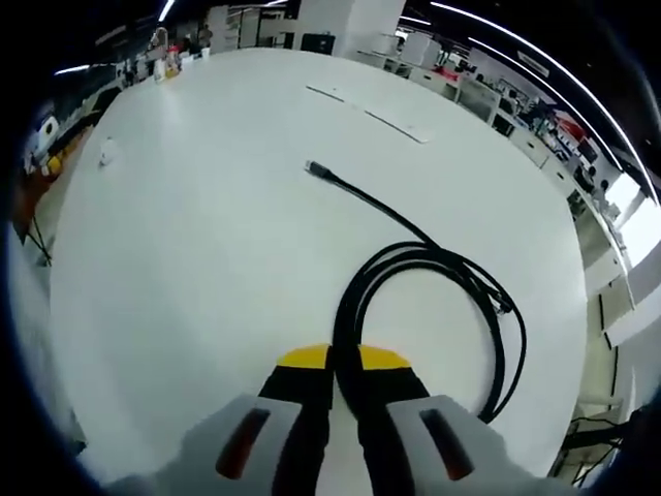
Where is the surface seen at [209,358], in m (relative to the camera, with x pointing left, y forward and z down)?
(0.084, 0.106, 0.067)

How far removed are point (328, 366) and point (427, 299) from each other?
99mm

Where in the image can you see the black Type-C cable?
[434, 258]

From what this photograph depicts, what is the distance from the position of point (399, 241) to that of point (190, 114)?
1.388ft

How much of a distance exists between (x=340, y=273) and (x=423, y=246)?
0.08 metres

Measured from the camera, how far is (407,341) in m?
0.14

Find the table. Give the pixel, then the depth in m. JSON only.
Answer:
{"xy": [207, 269], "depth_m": 0.137}

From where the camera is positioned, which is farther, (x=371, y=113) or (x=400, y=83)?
(x=400, y=83)

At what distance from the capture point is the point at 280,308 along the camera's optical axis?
13.4 cm

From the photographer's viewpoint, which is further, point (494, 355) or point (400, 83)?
point (400, 83)

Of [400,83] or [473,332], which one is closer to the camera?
[473,332]

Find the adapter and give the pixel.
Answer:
[105, 155]

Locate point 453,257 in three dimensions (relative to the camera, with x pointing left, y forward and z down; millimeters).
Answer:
(-97, 174, 5)

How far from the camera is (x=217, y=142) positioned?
22.2 centimetres

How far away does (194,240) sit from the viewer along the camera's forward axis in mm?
146

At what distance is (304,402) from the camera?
0.06 meters

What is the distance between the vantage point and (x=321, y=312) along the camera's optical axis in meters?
0.14

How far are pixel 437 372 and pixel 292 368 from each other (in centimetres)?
10.3

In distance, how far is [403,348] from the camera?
13.4cm

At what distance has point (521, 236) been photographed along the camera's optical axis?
0.779ft
